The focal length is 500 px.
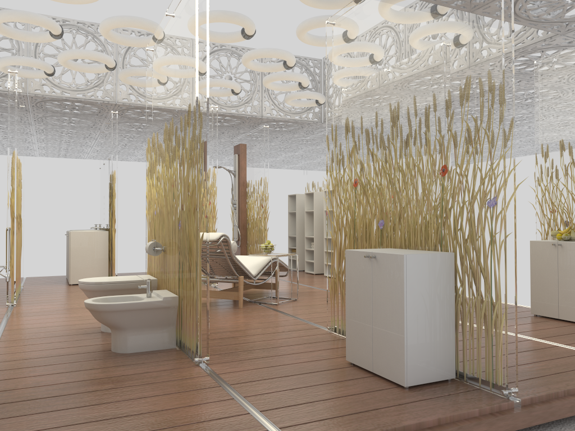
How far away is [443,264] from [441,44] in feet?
4.26

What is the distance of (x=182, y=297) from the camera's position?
3.47 meters

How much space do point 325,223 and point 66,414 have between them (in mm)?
6438

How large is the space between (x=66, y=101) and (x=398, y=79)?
6.04 meters

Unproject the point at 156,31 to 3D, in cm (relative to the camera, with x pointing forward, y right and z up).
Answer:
(436, -115, 162)

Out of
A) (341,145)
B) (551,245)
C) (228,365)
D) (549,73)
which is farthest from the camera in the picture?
(549,73)

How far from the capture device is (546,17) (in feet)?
15.1

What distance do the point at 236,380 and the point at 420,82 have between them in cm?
212

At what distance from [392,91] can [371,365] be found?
1.79 meters

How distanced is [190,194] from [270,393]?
1.38m

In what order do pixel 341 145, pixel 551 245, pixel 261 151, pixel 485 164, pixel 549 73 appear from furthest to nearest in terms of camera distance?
pixel 261 151 > pixel 549 73 > pixel 551 245 > pixel 341 145 > pixel 485 164

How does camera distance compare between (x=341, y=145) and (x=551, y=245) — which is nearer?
(x=341, y=145)

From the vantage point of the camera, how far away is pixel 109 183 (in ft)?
24.9

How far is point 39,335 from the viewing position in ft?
13.2

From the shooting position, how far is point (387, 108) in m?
3.41

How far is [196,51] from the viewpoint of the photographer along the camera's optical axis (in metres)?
3.18

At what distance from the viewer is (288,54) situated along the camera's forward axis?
20.8ft

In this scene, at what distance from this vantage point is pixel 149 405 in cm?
246

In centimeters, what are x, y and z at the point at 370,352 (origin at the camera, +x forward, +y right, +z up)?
(295, 49, -81)

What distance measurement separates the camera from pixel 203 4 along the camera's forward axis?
328 cm

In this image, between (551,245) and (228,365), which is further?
(551,245)

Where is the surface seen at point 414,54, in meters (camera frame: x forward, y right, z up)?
(3.17, 0.81, 1.02)
